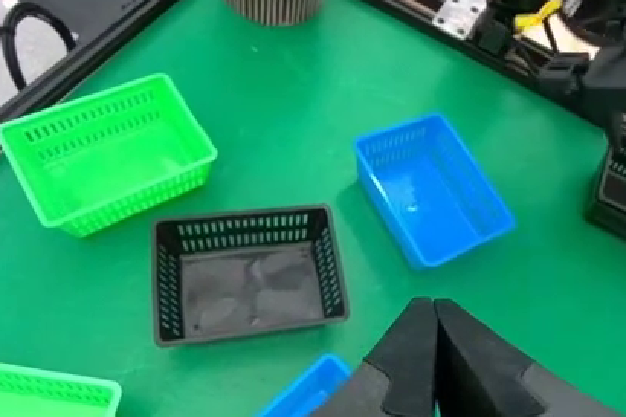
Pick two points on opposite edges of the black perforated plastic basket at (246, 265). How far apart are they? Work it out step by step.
True span ≈ 15.2 cm
Opposite edges: (155, 284), (339, 263)
Apparent span = sqrt((339 - 155)^2 + (284 - 263)^2) = 185 px
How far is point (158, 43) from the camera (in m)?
0.575
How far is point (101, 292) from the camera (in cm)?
43.0
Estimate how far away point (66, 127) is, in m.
0.458
